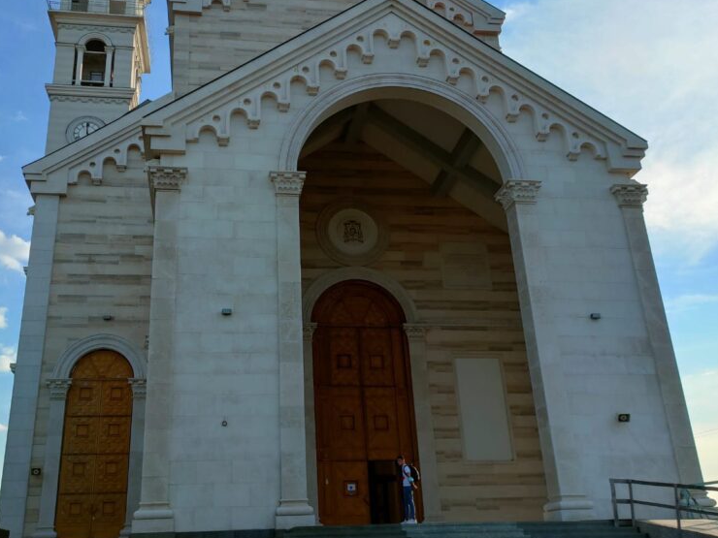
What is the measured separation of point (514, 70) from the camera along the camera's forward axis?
16.4 metres

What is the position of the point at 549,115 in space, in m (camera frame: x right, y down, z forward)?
(4.31, -3.49, 16.49)

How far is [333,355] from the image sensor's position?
18552mm

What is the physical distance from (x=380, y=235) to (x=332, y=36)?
19.6 feet

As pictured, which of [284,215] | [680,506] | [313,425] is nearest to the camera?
[680,506]

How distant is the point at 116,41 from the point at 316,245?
48.2 ft

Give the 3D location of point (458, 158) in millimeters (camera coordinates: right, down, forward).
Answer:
(2598, -2914, 18912)

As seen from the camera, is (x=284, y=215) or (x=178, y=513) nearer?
(x=178, y=513)

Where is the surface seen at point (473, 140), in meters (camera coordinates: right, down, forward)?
(2.83, -3.22, 17.95)

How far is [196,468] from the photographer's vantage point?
40.5 ft

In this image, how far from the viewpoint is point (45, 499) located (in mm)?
16210

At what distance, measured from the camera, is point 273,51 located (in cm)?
1532

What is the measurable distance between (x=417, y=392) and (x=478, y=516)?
3292 millimetres

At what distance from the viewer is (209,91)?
14.7 metres

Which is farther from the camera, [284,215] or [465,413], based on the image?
[465,413]

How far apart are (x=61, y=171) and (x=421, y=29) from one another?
10.2 m

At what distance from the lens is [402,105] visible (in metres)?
18.5

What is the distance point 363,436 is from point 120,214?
340 inches

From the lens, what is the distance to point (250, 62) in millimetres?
15190

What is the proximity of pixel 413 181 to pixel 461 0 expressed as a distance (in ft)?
21.2

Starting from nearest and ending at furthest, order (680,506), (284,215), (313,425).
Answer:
(680,506) → (284,215) → (313,425)

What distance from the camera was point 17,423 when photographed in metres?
16.6

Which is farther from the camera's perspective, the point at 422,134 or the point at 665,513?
the point at 422,134
